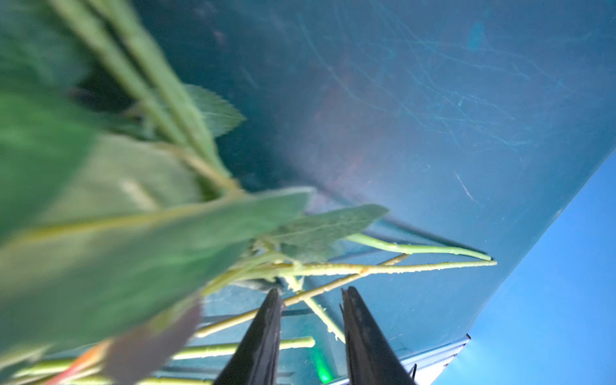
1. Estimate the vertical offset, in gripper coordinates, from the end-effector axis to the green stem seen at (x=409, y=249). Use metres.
0.041 m down.
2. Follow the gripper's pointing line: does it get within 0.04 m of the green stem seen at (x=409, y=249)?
no
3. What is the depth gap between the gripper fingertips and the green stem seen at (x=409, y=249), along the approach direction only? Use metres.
0.081 m forward.
